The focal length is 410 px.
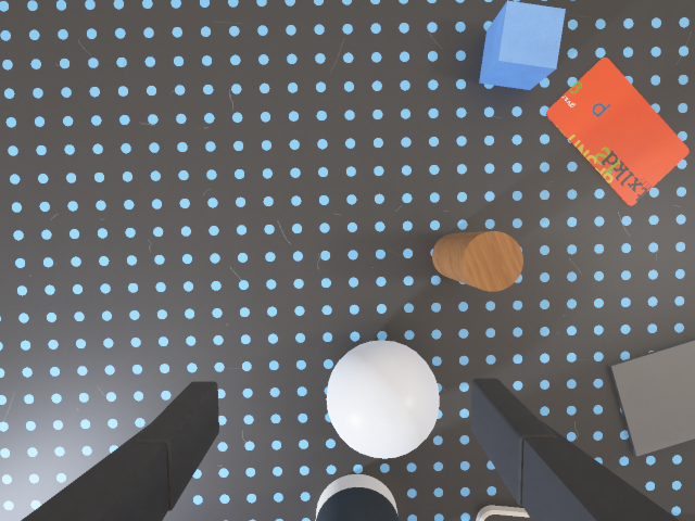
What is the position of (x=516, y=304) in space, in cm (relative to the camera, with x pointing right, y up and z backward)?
(11.4, -3.0, -27.9)

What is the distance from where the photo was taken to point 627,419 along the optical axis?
28.1 cm

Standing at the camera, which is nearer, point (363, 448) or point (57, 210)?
point (363, 448)

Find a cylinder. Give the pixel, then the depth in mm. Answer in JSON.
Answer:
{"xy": [479, 259], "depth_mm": 206}

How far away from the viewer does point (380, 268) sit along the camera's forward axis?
0.277 m

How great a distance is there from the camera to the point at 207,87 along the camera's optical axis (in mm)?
269

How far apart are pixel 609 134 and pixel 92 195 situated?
344 mm

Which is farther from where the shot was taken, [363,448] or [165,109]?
[165,109]

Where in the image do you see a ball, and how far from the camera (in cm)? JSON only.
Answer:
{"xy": [382, 398], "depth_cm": 21.5}

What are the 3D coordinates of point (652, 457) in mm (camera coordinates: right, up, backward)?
(211, -136, -285)

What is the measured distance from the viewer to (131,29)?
0.876 ft

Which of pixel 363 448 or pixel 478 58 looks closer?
pixel 363 448

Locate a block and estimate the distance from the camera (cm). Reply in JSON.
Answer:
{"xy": [521, 46], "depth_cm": 23.7}

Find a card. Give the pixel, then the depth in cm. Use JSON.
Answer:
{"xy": [617, 131], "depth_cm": 27.3}

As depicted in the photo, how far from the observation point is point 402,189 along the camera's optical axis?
0.899 ft

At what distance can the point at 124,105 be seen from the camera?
269 mm

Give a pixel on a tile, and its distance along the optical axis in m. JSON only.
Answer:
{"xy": [657, 396], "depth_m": 0.280}

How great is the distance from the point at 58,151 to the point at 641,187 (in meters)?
0.386

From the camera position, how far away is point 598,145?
273mm

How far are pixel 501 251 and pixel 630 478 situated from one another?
0.212 meters

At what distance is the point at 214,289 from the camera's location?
27.6 cm

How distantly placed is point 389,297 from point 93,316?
0.198 meters
